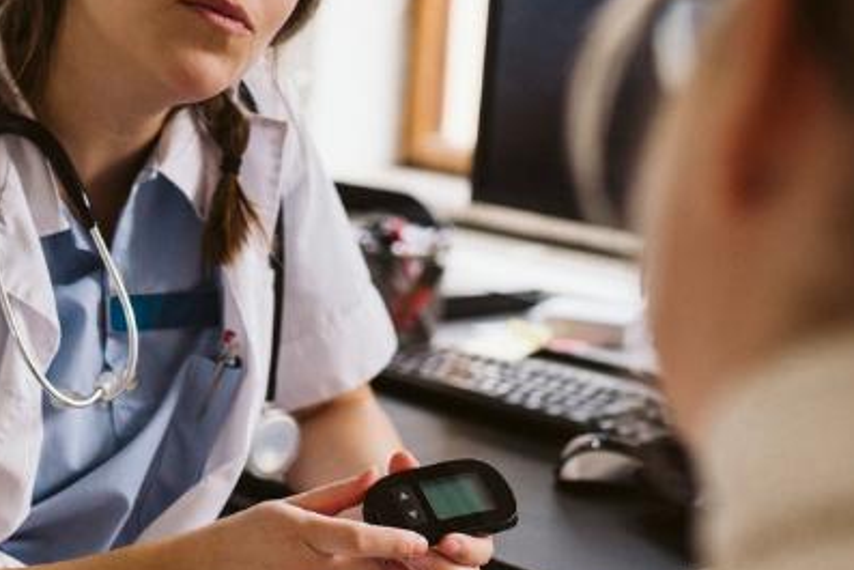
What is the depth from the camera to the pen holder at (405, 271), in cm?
158.8
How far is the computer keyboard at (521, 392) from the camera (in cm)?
139.3
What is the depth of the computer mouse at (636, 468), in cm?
117.2
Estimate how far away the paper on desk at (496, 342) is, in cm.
158.7
